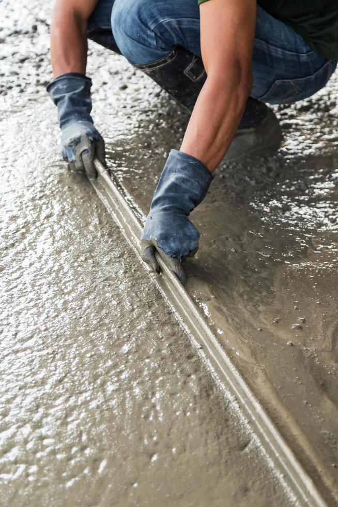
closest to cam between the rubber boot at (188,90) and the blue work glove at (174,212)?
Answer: The blue work glove, by the look of it.
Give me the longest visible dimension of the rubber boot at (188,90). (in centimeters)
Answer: Somewhere around 35.6cm.
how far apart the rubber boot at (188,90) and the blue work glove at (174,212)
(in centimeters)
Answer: About 49.7cm, straight-line.
